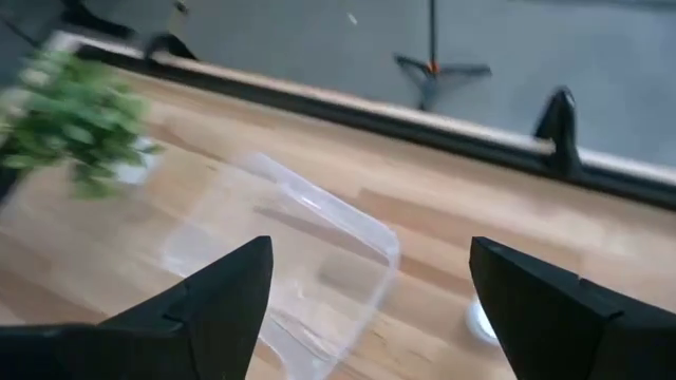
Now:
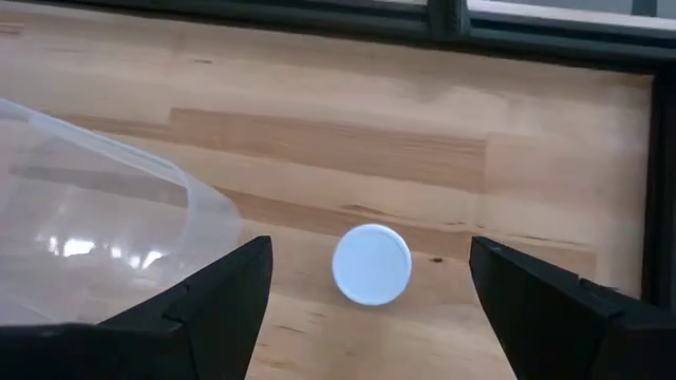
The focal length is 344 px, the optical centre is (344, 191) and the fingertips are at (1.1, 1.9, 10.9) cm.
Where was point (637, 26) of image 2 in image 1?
out of view
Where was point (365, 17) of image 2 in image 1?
[503, 153]
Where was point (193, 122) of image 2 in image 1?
[373, 200]
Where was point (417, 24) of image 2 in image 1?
[540, 165]
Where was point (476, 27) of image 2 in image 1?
[585, 174]
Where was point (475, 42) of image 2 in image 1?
[582, 182]
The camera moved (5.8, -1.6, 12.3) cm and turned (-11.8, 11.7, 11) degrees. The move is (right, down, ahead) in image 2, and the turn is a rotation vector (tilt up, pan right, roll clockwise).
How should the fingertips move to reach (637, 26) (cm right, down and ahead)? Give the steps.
In image 1: out of view, so can't triangulate
Depth ≈ 20.9 cm
Right of the camera ≈ 18.0 cm
Down from the camera ≈ -10.2 cm
Offset = (right, down, depth) − fingertips = (18.0, -10.2, 20.9) − (1.1, 1.9, 10.9) = (16.9, -12.1, 10.0) cm
Between the fingers? no
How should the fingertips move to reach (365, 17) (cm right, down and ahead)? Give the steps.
In image 1: (503, 153)
Lens distortion: small
With the camera's turn undone = (503, 153) rotated by (11.8, -11.7, -11) degrees = (414, 61)
Shift in x = 414 − 365 = 49 px
Pixels from centre = 414 − 344 = 70 px
Depth = (focal length × move right − pixels from centre × move ahead) ÷ shift = (344 × 5.8 − 70 × 12.3) ÷ 49 = (1995.2 − 861) ÷ 49 = 1134.2 ÷ 49 = 23.1 cm
Right of the camera = (x − centre x) × depth ÷ focal length = (365 − 344) × 23.1 ÷ 344 = 1.4 cm
Down from the camera = (y − centre y) × depth ÷ focal length = (17 − 191) × 23.1 ÷ 344 = -11.7 cm
Offset = (right, down, depth) − fingertips = (1.4, -11.7, 23.1) − (1.1, 1.9, 10.9) = (0.3, -13.6, 12.2) cm
Between the fingers? no
